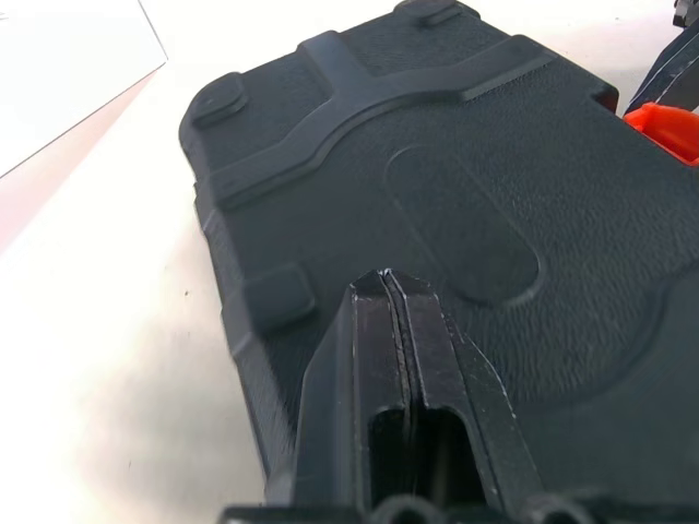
Find the distance between point (295,224) and the camera. I need it in m. No need to be exact.
Answer: 0.12 meters
Give me the depth of point (52,140). I need it in m. No need to be exact.
Answer: 0.23 meters
Please give distance of point (52,140) from point (324,38). I need it in m. No need to be exact.
Answer: 0.17 meters
How far off is point (536,67) from point (377,282)? I need it in m. No need to be exact.
Answer: 0.10 meters
What's the distance from my viewpoint to point (324,38)? I need it in m. No need to be exact.
Answer: 0.17 meters
From where the camera stands, is point (234,323) or point (536,67) closer?
Answer: point (234,323)
